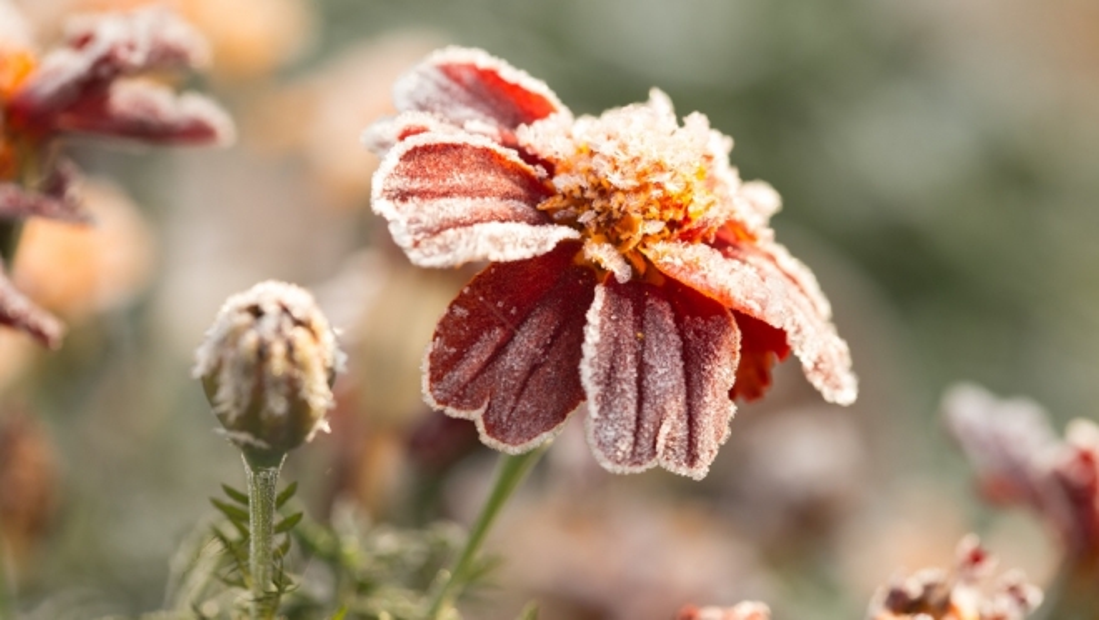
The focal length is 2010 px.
The object referred to as the marigold flower located at (595,265) is roughly 4.2 centimeters long.
A gripper closing on the frosted petal located at (513,349) needs an opening of about 1.1 centimeters.
Edge to edge, the dried bud located at (270,369) spans 1.0 centimeters.
The physical width of the flower center located at (630,179) comes out to 1.7 centimeters.
Relative to the camera, the flower center located at (630,179) sits at a depth of 16.3 centimeters.
Between the marigold flower located at (595,265) and the dried bud located at (270,369), the distance is 3.0 centimeters.
From where the picture was taken, the marigold flower located at (595,265) is about 16.1 centimeters away.
